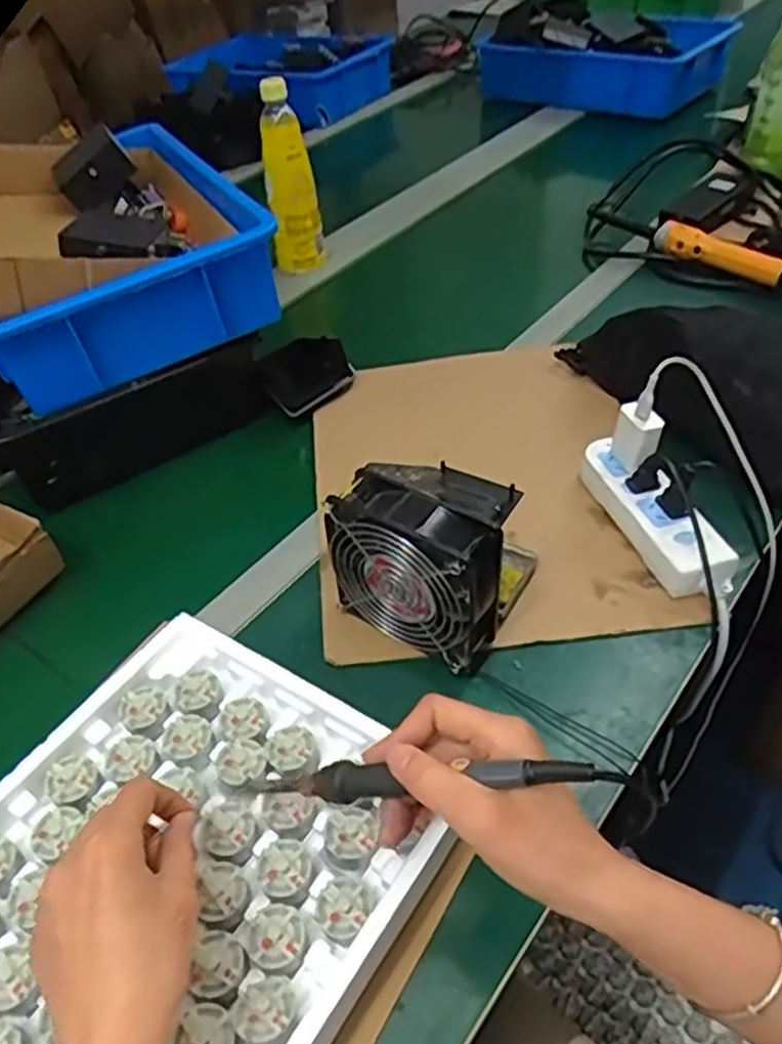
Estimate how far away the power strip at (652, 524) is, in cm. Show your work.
Opposite edges: (589, 443), (720, 589)
Physical span across the line of sight ≈ 16.2 cm
Apparent span = √((720 − 589)² + (589 − 443)²) = 196 px
Focal length ≈ 750 px
Depth = focal length × physical span / apparent span = 750 × 16.2 / 196 = 62.0 cm
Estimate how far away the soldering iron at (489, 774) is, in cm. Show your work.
Opposite edges: (248, 784), (630, 779)
Physical span across the line of sight ≈ 19.6 cm
Apparent span = √((630 − 248)² + (784 − 779)²) = 382 px
Depth = focal length × physical span / apparent span = 750 × 19.6 / 382 = 38.5 cm
